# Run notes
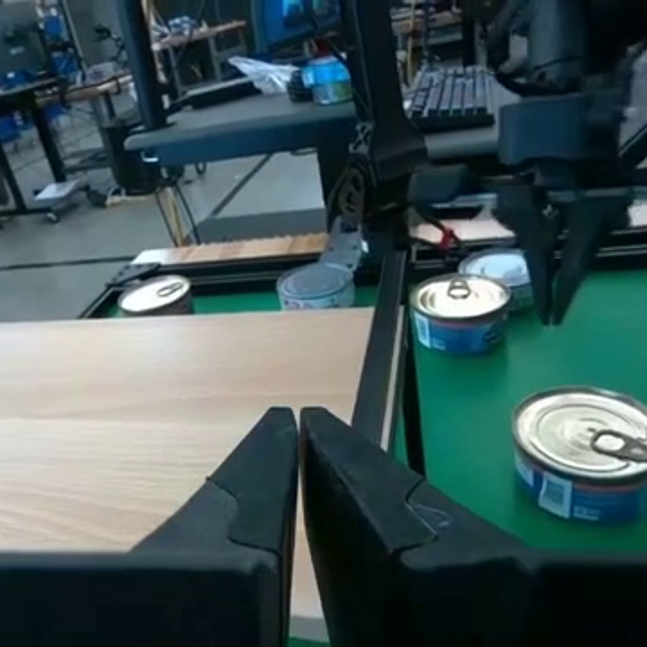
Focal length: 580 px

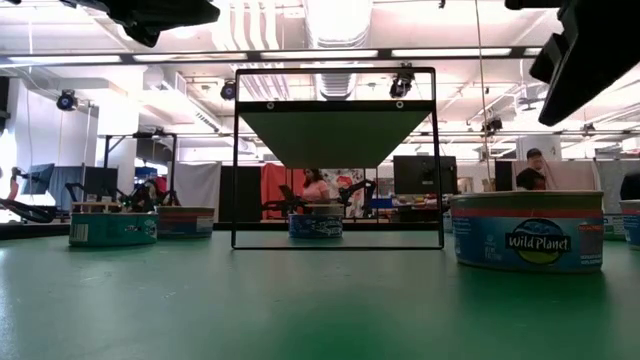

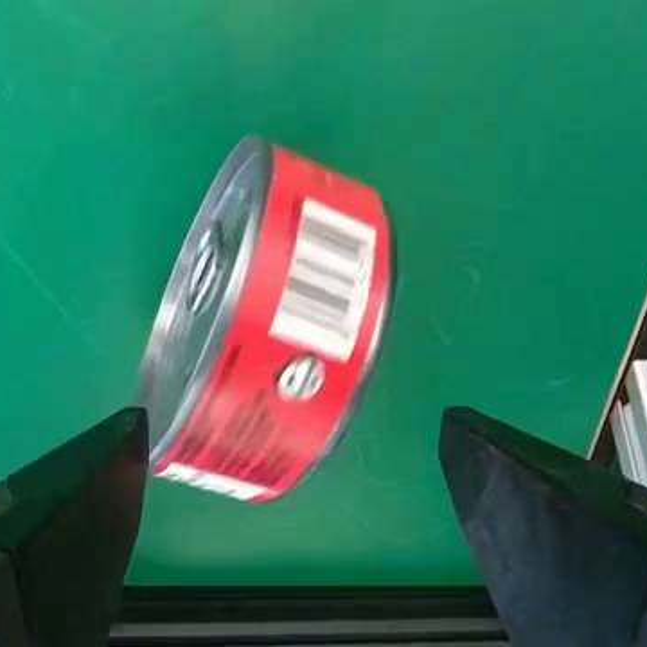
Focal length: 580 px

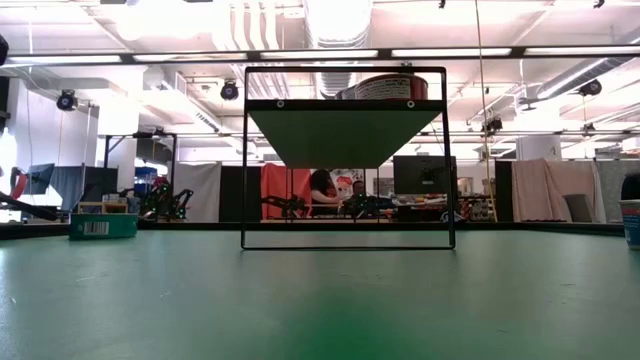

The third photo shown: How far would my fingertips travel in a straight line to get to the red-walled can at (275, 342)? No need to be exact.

My estimate: 2 cm.

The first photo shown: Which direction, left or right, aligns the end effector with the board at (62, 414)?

The answer is left.

